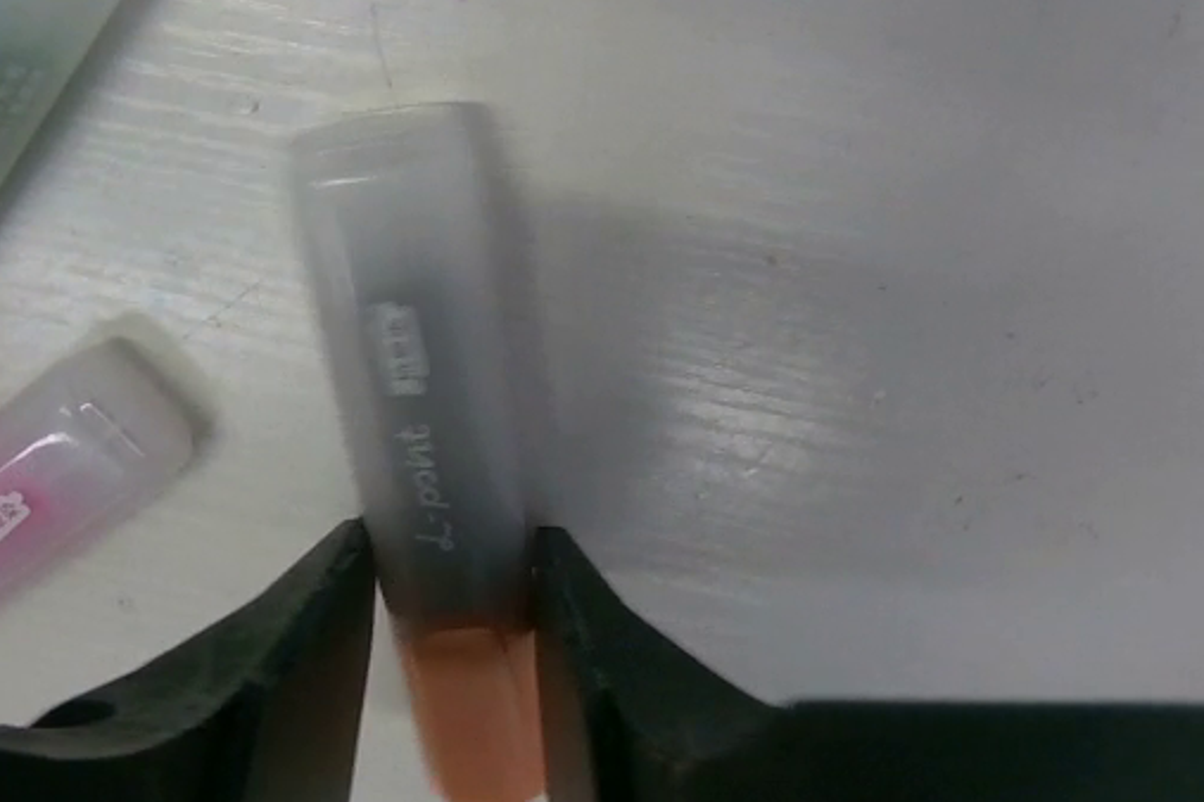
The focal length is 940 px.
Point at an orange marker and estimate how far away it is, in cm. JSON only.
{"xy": [397, 195], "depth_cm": 11.3}
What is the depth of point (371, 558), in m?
0.140
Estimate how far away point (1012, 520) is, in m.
0.141
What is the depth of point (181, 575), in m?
0.156
